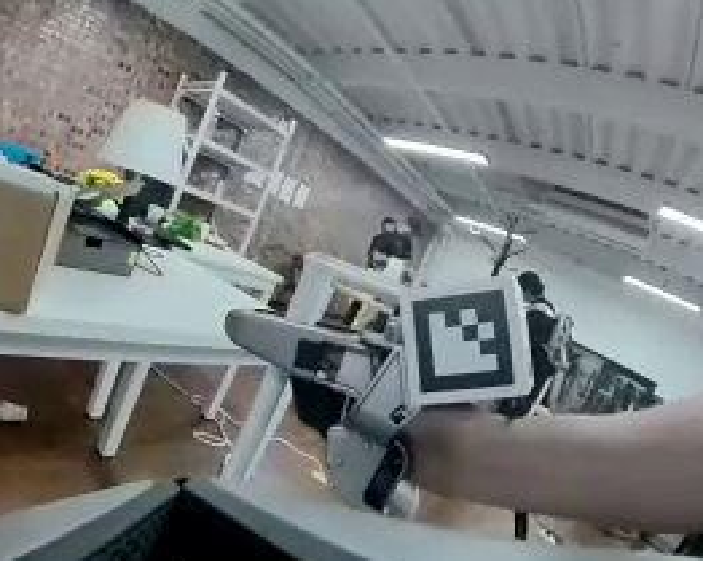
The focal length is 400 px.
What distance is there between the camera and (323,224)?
5824 millimetres

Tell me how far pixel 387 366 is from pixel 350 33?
427.6 cm

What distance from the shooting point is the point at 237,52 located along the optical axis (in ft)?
12.09

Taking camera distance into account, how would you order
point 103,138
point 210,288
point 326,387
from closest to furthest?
1. point 326,387
2. point 210,288
3. point 103,138

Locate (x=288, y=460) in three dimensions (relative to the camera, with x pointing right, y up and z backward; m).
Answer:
(-0.252, -0.850, -1.845)

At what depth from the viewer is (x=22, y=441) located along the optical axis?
37.41 inches

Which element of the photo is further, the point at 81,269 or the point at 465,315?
the point at 81,269

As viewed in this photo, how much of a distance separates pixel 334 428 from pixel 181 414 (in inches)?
66.07

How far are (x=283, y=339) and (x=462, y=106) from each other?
15.986 ft

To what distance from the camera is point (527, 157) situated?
4873 millimetres

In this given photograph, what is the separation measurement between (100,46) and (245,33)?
4.721 ft

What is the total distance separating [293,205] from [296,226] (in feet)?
1.03

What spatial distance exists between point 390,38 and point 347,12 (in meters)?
0.48

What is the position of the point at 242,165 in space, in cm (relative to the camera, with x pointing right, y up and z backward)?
(-103.2, 117.9, -394.0)

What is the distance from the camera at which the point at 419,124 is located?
5.50 m

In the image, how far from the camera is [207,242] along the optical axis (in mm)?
1878

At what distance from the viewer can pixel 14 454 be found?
88.3 centimetres

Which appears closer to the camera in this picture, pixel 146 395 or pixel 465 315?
pixel 465 315

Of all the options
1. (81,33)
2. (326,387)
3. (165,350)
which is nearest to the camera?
(326,387)

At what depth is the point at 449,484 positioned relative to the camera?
25.7 cm

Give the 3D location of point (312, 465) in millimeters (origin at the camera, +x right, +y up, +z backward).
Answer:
(-142, -896, -1918)

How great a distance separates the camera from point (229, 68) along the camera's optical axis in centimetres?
369.3

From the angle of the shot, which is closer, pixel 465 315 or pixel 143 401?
pixel 465 315
